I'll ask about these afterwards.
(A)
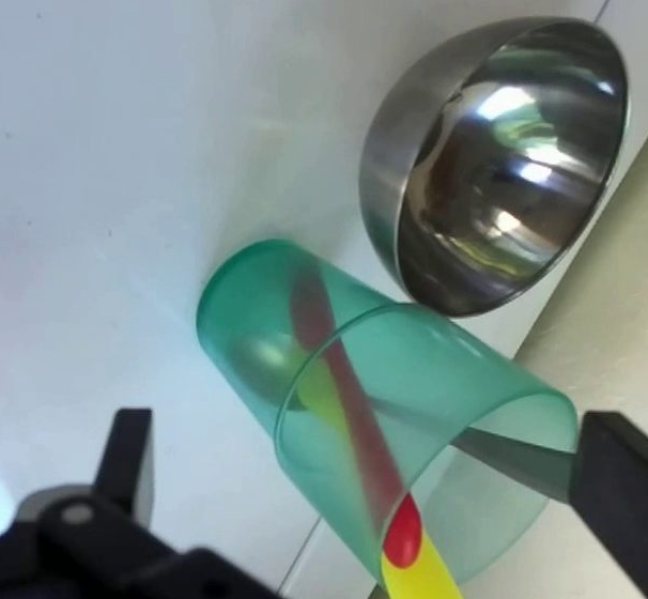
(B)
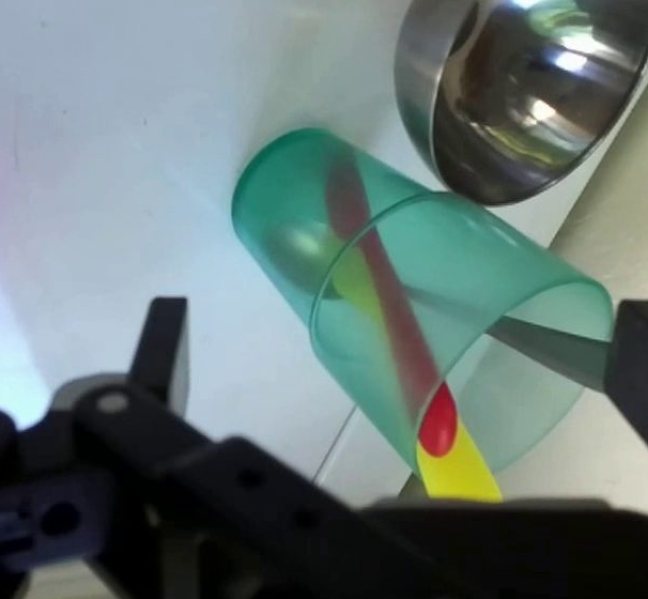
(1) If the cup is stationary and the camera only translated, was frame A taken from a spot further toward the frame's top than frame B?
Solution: yes
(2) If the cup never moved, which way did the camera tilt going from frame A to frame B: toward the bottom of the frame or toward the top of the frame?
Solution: toward the bottom of the frame
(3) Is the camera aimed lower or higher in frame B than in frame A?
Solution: lower
